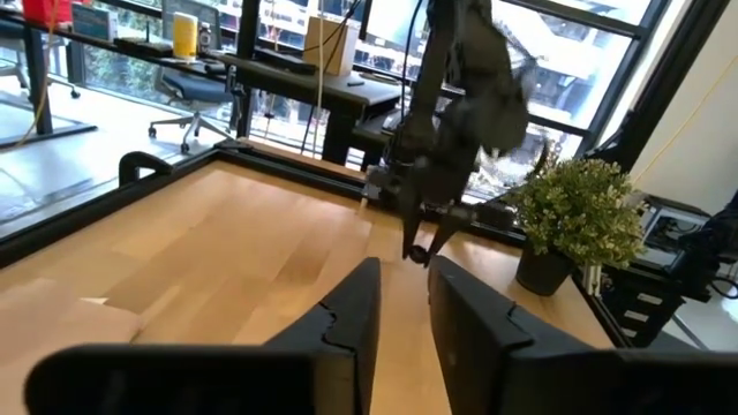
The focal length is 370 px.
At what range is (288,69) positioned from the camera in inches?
42.15

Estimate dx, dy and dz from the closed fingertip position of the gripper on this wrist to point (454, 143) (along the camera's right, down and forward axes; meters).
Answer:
(0.083, -0.095, 0.312)

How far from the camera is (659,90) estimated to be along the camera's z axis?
591 millimetres

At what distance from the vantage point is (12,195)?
1.808 m

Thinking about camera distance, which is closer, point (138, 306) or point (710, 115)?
point (138, 306)

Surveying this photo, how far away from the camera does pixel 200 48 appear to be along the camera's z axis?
205.3 centimetres

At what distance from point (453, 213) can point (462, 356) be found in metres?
0.389

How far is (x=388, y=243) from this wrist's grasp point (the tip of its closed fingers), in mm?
517

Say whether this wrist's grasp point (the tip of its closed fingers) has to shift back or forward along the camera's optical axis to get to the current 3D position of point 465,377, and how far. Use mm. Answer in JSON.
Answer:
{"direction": "back", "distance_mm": 35}

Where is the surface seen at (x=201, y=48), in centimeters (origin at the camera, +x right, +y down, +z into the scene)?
(-95.9, -90.8, 207.3)

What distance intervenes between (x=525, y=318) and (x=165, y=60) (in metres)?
2.143

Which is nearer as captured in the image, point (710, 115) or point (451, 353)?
point (451, 353)

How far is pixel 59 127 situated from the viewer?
258.4cm

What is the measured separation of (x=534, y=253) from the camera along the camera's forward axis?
534 millimetres

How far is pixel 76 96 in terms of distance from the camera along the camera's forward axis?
3.210 meters

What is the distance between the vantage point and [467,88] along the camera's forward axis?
16.47 inches

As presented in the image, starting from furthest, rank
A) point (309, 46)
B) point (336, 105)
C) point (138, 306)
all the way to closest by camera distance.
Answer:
point (309, 46), point (336, 105), point (138, 306)

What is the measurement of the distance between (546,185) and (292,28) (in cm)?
300.4

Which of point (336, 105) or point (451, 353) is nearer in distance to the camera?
point (451, 353)

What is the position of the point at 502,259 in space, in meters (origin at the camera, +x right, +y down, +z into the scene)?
(0.236, 0.089, 0.679)

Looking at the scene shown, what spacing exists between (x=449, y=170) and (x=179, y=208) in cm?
40.2

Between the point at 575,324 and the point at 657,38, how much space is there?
3267 millimetres

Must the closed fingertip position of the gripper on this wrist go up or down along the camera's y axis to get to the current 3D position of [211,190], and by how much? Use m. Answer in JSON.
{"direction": "up", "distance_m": 0.054}

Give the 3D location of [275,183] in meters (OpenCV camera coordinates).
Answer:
(-0.190, -0.053, 0.727)

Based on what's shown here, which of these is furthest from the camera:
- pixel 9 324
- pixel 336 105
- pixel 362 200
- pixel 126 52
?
pixel 126 52

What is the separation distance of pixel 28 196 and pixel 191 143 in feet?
4.073

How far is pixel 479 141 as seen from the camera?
39.2cm
